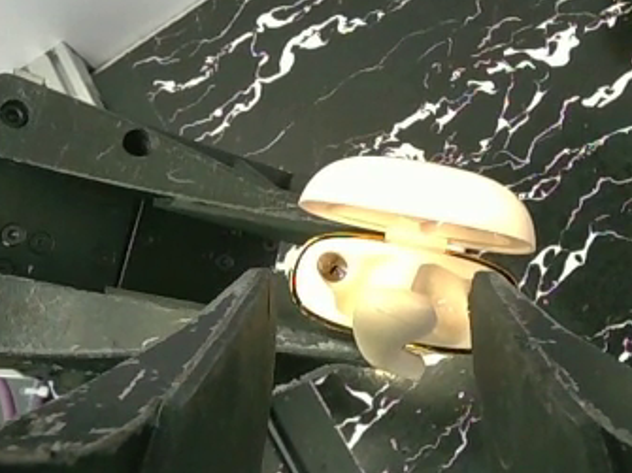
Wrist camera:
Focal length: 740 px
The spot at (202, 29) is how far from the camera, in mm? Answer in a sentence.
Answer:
The spot at (202, 29) has a depth from the camera of 649 mm.
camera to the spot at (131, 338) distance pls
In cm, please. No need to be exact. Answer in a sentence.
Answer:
The depth of the spot at (131, 338) is 19 cm.
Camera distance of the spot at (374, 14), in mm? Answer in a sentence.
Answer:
The spot at (374, 14) sits 603 mm from the camera.
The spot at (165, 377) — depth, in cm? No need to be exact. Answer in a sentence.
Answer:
The spot at (165, 377) sits 9 cm from the camera.
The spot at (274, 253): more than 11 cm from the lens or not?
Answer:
Yes.
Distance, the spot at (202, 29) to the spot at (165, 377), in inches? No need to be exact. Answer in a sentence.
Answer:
The estimated distance from the spot at (165, 377) to the spot at (202, 29) is 23 in.
